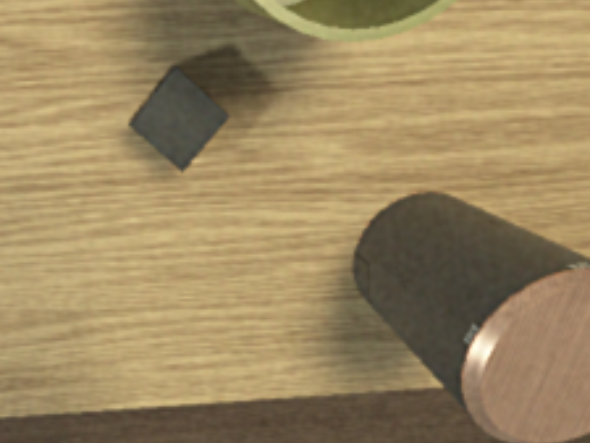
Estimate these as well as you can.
The distance from the camera to the can located at (x=510, y=318) comes out to 198 millimeters.
The point at (x=255, y=247) sits 300 millimeters from the camera.
Looking through the camera, the block located at (x=179, y=119) is about 247 millimeters away.
The point at (x=40, y=6) sits 250 millimeters from the camera.
From the block located at (x=179, y=119) to the point at (x=255, y=247) it is 81 millimeters.
